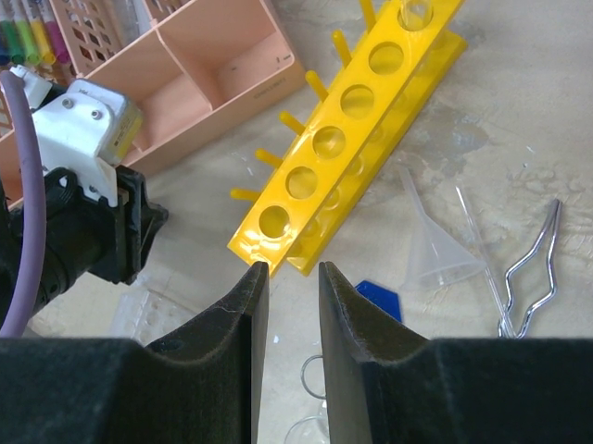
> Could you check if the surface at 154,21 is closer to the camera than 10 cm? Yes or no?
no
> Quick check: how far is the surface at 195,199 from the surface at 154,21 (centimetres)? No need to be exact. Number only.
16
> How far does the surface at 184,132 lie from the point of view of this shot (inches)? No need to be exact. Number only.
14
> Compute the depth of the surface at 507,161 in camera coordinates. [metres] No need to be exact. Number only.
0.31
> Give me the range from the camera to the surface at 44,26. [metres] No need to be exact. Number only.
0.39
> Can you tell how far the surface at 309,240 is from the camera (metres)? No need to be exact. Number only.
0.34
